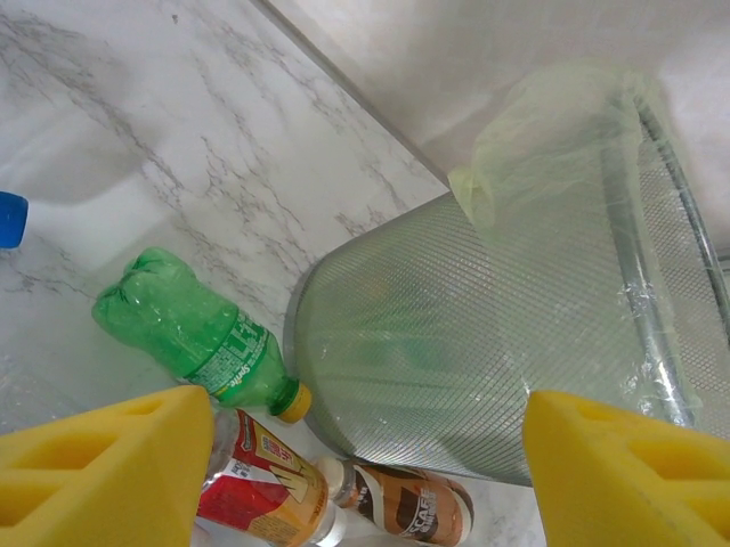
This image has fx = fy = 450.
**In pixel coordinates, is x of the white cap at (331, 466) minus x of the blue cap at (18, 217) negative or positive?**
Positive.

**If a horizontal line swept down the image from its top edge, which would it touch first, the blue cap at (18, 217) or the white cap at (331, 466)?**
The blue cap.

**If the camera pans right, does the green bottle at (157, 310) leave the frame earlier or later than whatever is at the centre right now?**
Earlier.

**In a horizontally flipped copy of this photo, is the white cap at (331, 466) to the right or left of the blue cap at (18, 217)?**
Left.

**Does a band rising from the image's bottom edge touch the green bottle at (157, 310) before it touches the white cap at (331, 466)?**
No.

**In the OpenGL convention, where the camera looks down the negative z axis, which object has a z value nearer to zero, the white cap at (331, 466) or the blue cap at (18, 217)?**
The blue cap.

